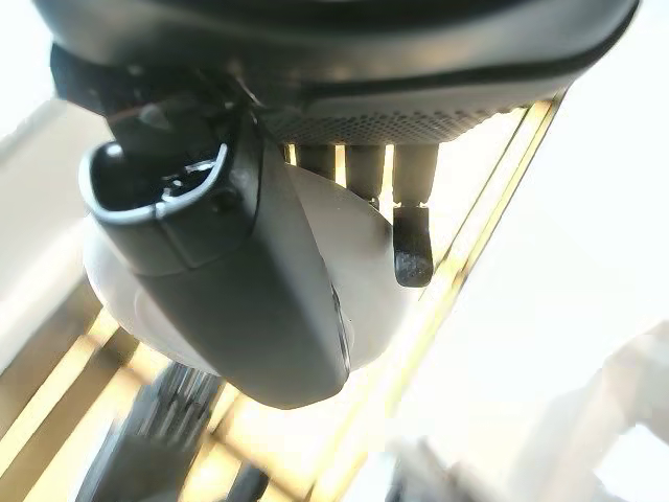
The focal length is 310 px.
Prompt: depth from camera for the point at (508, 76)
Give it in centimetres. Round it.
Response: Looking through the camera, the point at (508, 76) is about 5 cm away.

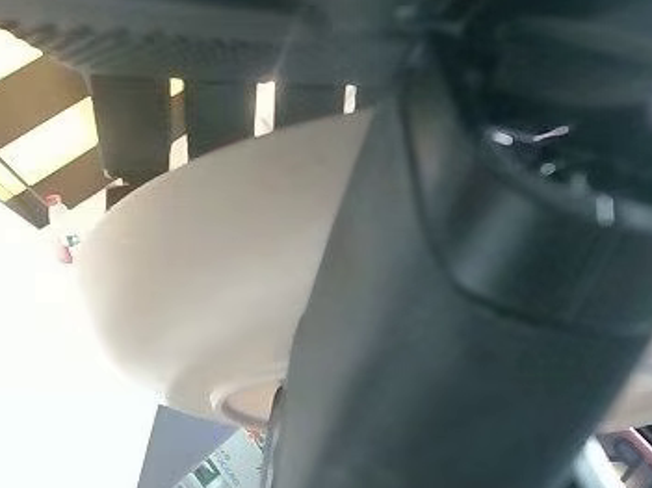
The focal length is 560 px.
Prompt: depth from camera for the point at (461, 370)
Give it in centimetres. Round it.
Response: Looking through the camera, the point at (461, 370) is about 5 cm away.

